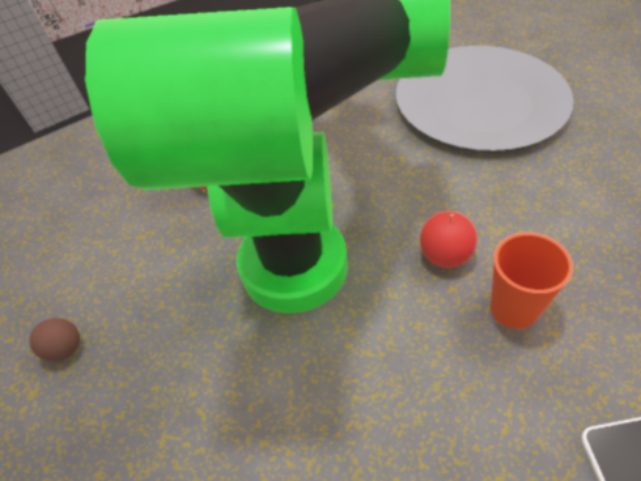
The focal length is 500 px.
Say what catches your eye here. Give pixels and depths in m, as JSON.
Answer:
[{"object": "plate", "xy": [488, 99], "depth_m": 0.718}, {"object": "ball", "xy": [54, 339], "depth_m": 0.490}]

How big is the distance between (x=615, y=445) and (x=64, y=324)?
52.0 centimetres

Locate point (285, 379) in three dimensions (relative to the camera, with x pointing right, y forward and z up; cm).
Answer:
(-3.3, 47.5, -13.6)

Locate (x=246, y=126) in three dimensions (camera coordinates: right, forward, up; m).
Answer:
(-0.035, 0.249, 0.054)

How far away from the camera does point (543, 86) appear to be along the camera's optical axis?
28.14 inches

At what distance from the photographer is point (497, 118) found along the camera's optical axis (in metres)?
0.690

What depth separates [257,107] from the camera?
0.245 m

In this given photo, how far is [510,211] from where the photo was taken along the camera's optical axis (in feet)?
1.914

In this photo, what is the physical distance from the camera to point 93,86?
249 millimetres

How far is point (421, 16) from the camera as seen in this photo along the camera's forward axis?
42.2 centimetres

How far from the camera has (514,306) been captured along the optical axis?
446 mm

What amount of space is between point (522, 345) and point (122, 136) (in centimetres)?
39.5

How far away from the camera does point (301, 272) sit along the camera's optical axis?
51.0 cm

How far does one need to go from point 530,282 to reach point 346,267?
193 millimetres
